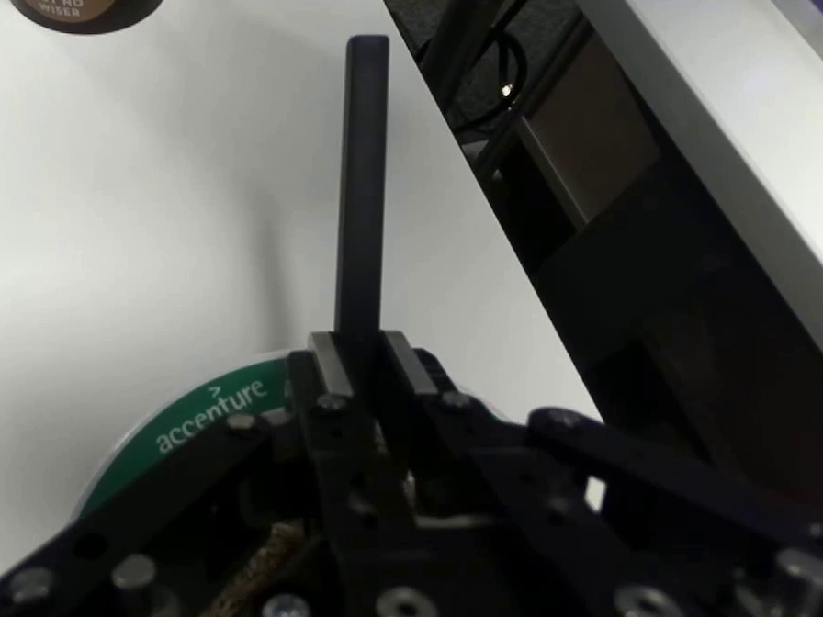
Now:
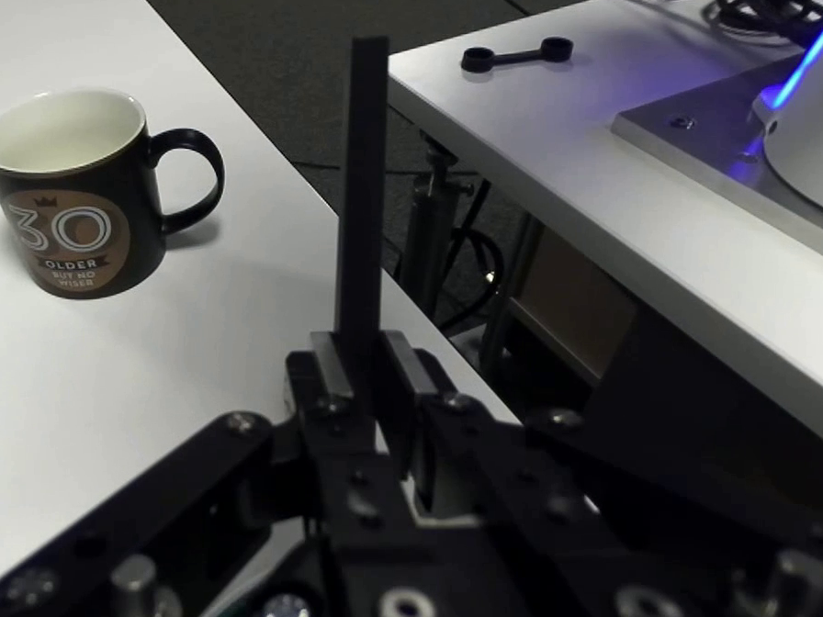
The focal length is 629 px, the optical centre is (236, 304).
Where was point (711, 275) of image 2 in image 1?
[761, 132]
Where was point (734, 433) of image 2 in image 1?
[703, 295]
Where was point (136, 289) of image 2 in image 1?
[130, 32]
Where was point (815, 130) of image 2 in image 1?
out of view
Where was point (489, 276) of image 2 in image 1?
[505, 90]
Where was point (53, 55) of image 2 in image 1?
out of view
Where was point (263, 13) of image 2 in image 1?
out of view
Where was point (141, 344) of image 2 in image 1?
[130, 100]
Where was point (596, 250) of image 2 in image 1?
[649, 81]
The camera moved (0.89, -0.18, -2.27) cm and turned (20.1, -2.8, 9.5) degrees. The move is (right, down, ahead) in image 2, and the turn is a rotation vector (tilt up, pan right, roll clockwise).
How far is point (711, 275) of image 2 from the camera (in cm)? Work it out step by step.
Same point in image 1: (761, 132)
Lens distortion: small
With the camera's turn undone = (761, 132) rotated by (-20.1, 2.8, -9.5) degrees = (766, 269)
Disparity in x = 766 - 711 = 55 px
Pixels from centre = 766 - 236 = 530 px
Depth = (focal length · move right - pixels from centre · move ahead) / disparity = (629 · 0.89 - 530 · (-2.27)) / 55 = (559.81 - (-1203.1)) / 55 = 1762.91 / 55 = 32.1 cm
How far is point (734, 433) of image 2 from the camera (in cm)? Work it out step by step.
Same point in image 1: (703, 295)
Lens distortion: small
With the camera's turn undone = (703, 295) rotated by (-20.1, 2.8, -9.5) degrees = (782, 438)
Disparity in x = 782 - 734 = 48 px
Pixels from centre = 782 - 236 = 546 px
Depth = (focal length · move right - pixels from centre · move ahead) / disparity = (629 · 0.89 - 546 · (-2.27)) / 48 = (559.81 - (-1239.42)) / 48 = 1799.23 / 48 = 37.5 cm
